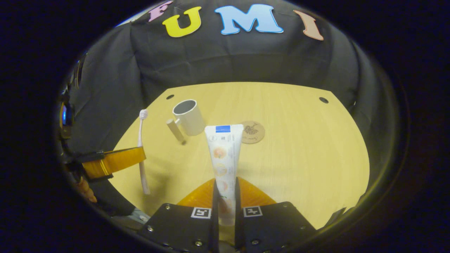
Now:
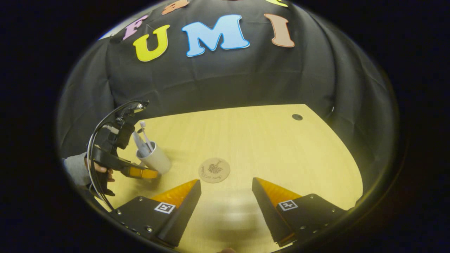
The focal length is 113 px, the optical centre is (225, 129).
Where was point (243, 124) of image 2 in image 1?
[276, 97]
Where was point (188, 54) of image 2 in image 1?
[223, 32]
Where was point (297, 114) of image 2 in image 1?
[324, 98]
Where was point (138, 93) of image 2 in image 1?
[168, 65]
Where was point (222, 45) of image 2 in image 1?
[257, 28]
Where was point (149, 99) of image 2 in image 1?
[179, 70]
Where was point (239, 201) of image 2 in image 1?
[273, 165]
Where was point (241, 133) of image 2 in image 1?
[274, 104]
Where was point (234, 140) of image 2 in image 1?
[268, 109]
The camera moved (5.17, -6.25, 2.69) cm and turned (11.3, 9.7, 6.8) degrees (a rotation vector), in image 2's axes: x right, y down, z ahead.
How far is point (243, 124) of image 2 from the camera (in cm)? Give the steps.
In image 1: (276, 97)
Lens distortion: too large to triangulate
Depth by eye: about 46.8 cm
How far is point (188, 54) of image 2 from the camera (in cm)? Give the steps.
In image 1: (223, 32)
Lens distortion: too large to triangulate
Depth by eye: about 47.5 cm
